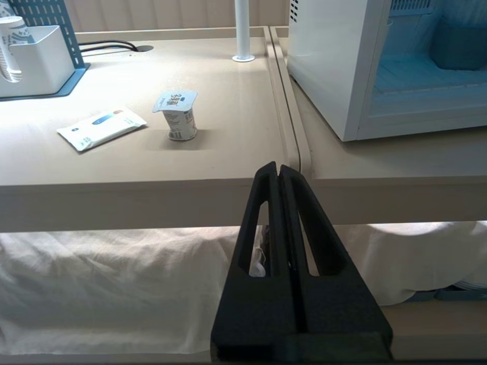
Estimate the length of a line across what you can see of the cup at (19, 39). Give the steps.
Real span ~ 6.0 cm
Edges: (0, 47), (31, 35)
Span in pixels = sqrt((31 - 0)**2 + (47 - 35)**2) = 33 px
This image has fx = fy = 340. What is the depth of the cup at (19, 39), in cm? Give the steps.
Depth = focal length * real span / span in pixels = 340 * 6.0 / 33 = 61.8 cm
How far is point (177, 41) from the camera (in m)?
0.973
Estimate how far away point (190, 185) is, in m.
0.469
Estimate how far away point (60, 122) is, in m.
0.601
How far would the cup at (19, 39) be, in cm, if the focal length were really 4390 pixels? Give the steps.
Depth = focal length * real span / span in pixels = 4390 * 6.0 / 33 = 798.2 cm
